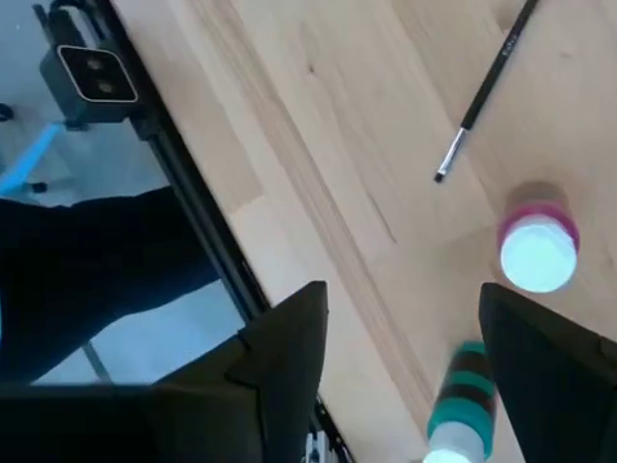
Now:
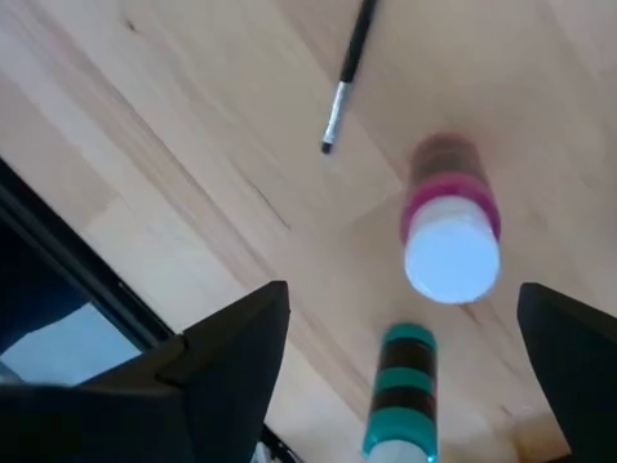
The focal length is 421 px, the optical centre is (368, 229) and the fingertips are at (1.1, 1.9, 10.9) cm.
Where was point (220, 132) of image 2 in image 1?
[357, 154]
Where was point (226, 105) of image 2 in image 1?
[367, 134]
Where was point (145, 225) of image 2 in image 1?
[279, 218]
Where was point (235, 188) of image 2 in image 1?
[358, 201]
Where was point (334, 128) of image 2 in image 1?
[449, 163]
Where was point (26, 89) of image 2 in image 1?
[227, 109]
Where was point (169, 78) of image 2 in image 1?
[330, 110]
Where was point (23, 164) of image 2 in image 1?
[205, 160]
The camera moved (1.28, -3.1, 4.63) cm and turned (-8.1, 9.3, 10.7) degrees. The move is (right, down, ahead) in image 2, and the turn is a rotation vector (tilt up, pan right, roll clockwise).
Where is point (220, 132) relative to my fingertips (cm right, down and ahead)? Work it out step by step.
Same point in image 1: (357, 154)
Lens distortion: small
Corrected for the turn = (357, 154) rotated by (8.1, -9.3, -10.7) degrees = (266, 99)
Shift in x = 266 − 220 = 46 px
Pixels from centre = 266 − 368 = -102 px
Depth = (focal length × move right − pixels from centre × move ahead) / shift = (421 × 1.28 − (-102) × 4.63) / 46 = (538.88 − (-472.26)) / 46 = 1011.14 / 46 = 22.0 cm
Right of the camera = (x − centre x) × depth / focal length = (220 − 368) × 22.0 / 421 = -7.7 cm
Down from the camera = (y − centre y) × depth / focal length = (132 − 229) × 22.0 / 421 = -5.1 cm
From the fingertips = (right, down, depth) − fingertips = (-7.7, -5.1, 22.0) − (1.1, 1.9, 10.9) = (-8.8, -7.0, 11.1) cm
Would closing now pinch that exact spot? no
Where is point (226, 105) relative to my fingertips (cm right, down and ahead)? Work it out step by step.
Same point in image 1: (367, 134)
Lens distortion: small
Corrected for the turn = (367, 134) rotated by (8.1, -9.3, -10.7) degrees = (272, 75)
Shift in x = 272 − 226 = 46 px
Pixels from centre = 272 − 368 = -96 px
Depth = (focal length × move right − pixels from centre × move ahead) / shift = (421 × 1.28 − (-96) × 4.63) / 46 = (538.88 − (-444.48)) / 46 = 983.36 / 46 = 21.4 cm
Right of the camera = (x − centre x) × depth / focal length = (226 − 368) × 21.4 / 421 = -7.2 cm
Down from the camera = (y − centre y) × depth / focal length = (105 − 229) × 21.4 / 421 = -6.3 cm
From the fingertips = (right, down, depth) − fingertips = (-7.2, -6.3, 21.4) − (1.1, 1.9, 10.9) = (-8.3, -8.2, 10.5) cm
Would closing now pinch that exact spot? no
